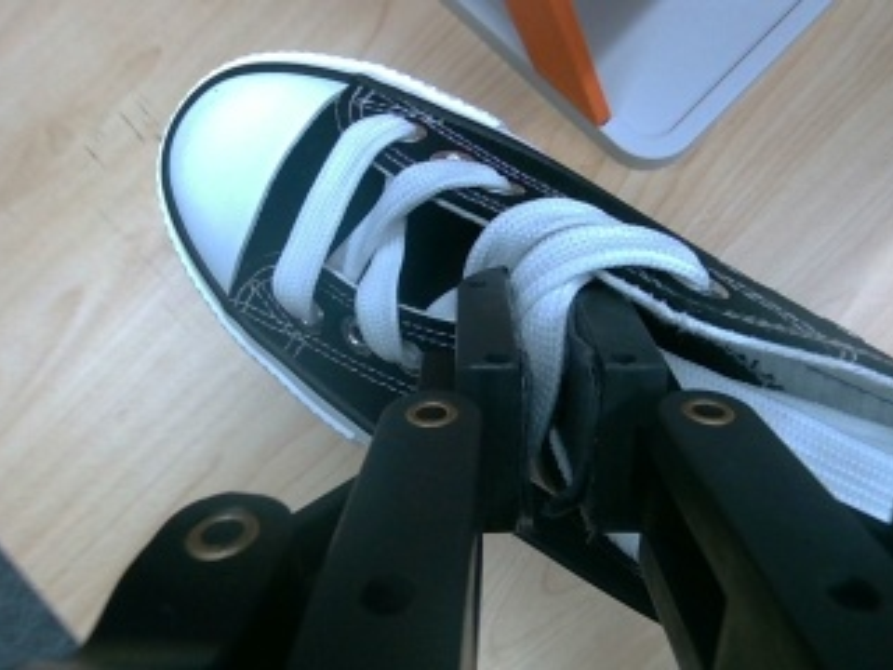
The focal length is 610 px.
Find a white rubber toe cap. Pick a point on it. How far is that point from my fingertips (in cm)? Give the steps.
Where the fingertips would meet: at (520, 309), depth: about 10.8 cm
White rubber toe cap: at (241, 127), depth: about 16.7 cm
Ahead = object depth - fingertip depth = 16.7 - 10.8 = 5.9 cm
Right of the fingertips: about -7.5 cm
Down from the fingertips: about -5.3 cm
Distance = sqrt(ahead^2 + right^2 + down^2) = sqrt(5.9^2 + (-7.5)^2 + (-5.3)^2) = 10.9 cm
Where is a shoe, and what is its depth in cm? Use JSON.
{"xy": [353, 188], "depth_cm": 14.9}
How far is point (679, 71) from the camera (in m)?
0.261
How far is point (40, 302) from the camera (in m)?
0.259
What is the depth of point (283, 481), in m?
0.250
